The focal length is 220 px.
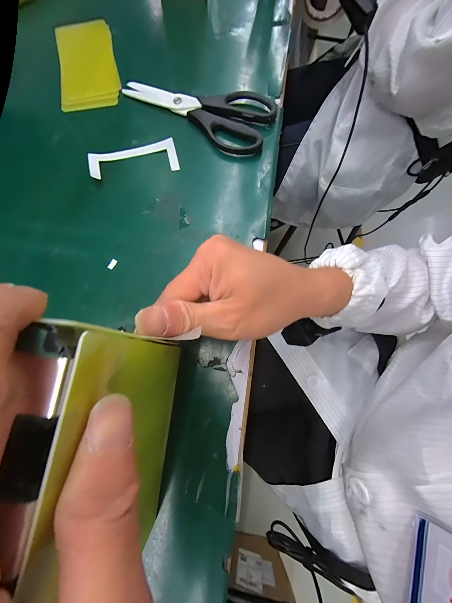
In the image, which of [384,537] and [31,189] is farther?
[31,189]

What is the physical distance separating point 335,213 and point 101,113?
0.536 metres

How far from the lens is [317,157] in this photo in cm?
47.3

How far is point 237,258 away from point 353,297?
0.104 metres

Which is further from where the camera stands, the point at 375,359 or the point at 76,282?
the point at 375,359

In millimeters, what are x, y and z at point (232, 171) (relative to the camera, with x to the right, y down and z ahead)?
(8, -153, 258)

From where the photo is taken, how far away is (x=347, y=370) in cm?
30.3

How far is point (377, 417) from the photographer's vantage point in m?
0.207

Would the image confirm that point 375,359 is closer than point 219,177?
No

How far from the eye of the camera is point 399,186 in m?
0.507

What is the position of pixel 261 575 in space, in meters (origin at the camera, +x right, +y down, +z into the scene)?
(0.098, 0.763, 0.611)

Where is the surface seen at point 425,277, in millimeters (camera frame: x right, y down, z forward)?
(199, -24, 219)

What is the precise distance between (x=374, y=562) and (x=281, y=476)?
14.7 cm

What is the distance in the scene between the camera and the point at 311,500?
0.294 metres

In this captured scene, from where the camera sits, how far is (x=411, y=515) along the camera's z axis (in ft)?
0.593

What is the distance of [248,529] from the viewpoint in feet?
2.524

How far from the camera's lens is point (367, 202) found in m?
0.539

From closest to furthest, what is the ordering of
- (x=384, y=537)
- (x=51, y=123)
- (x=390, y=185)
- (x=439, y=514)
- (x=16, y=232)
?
(x=439, y=514) < (x=384, y=537) < (x=16, y=232) < (x=51, y=123) < (x=390, y=185)

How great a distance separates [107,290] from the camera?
0.711 ft

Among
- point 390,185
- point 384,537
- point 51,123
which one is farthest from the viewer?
point 390,185

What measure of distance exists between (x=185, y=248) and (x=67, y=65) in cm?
29.4

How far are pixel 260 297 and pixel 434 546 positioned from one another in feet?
0.739

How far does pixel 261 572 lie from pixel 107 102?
3.605 feet
